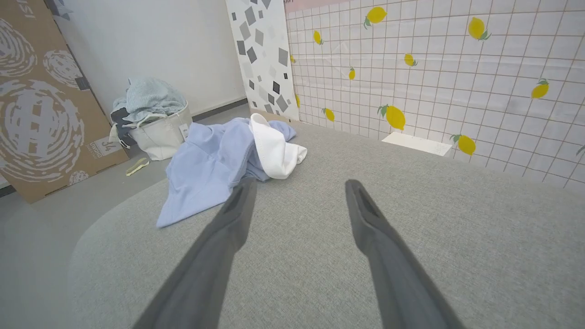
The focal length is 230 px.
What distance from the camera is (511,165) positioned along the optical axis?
0.624 meters

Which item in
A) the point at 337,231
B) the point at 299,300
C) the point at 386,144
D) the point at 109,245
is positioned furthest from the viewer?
the point at 386,144

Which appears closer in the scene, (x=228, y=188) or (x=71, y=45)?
(x=228, y=188)

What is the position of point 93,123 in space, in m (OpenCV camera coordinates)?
(-1.082, -0.227, 1.183)

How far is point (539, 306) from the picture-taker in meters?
0.148

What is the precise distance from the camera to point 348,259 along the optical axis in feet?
0.665

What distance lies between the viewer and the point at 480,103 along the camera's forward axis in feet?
2.028

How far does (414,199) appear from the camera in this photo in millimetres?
255

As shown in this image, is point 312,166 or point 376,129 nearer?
point 312,166

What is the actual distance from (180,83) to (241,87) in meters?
0.473

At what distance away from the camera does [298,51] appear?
3.385ft

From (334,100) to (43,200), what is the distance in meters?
1.605

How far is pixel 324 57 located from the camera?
0.942 metres

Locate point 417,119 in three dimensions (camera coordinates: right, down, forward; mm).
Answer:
(430, -157, 769)

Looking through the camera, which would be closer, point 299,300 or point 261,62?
point 299,300

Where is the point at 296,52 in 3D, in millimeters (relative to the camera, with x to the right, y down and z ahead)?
(20, -522, 1043)

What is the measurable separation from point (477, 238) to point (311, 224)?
6.11 inches

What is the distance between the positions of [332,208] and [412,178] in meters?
0.116

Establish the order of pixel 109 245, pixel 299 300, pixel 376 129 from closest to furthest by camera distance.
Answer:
pixel 299 300, pixel 109 245, pixel 376 129

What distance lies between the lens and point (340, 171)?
32.3 centimetres

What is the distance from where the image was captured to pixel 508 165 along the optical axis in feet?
2.060

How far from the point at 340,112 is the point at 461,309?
92.4 cm

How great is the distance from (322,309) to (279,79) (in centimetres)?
118.8
